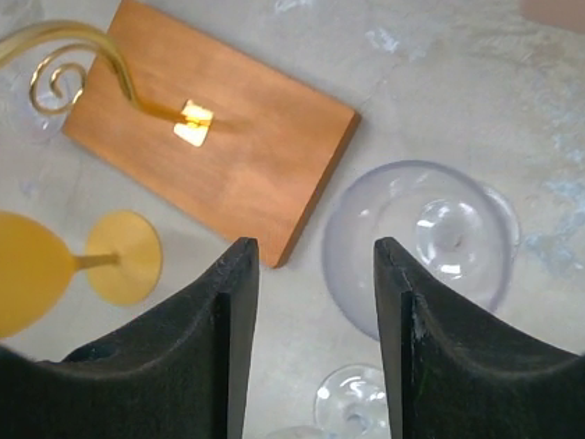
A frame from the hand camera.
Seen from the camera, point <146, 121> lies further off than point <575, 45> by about 8.9 cm.
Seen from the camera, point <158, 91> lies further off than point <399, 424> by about 30.6 cm.
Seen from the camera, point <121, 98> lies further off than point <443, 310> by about 32.6 cm.
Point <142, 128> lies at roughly 41.2 cm from the camera.
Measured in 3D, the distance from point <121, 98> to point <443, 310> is 37.7 cm.
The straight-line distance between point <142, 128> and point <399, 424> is 35.4 cm.
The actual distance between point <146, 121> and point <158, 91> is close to 2.4 cm.
